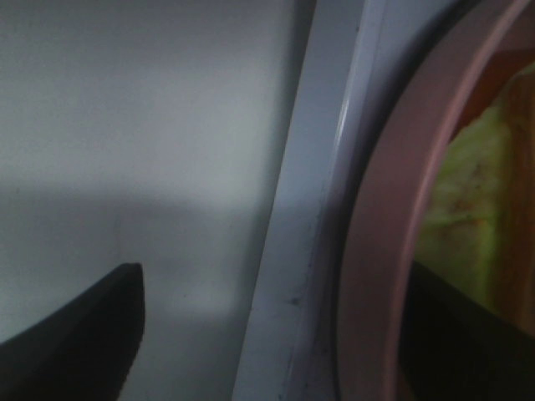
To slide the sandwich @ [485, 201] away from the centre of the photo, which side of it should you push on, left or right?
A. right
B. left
B. left
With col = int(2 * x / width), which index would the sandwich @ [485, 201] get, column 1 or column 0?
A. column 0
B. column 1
B. column 1
